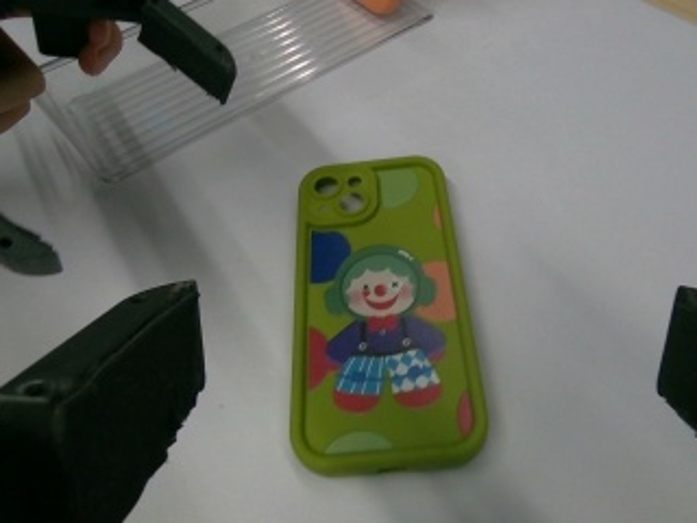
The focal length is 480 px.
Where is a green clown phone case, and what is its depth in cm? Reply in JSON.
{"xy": [388, 404], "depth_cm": 18.2}
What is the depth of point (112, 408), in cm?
6.3
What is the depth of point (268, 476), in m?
0.183
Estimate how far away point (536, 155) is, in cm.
25.9
